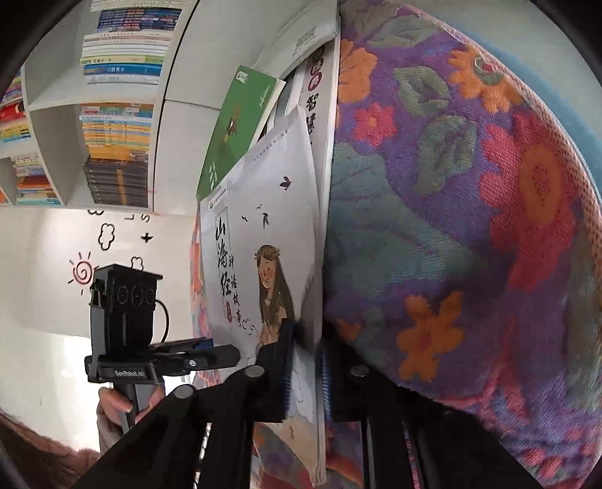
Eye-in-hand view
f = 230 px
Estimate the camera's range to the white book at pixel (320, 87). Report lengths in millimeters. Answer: 146 mm
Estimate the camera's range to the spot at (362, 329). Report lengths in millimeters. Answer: 114 mm
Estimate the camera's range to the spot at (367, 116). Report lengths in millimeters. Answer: 114 mm
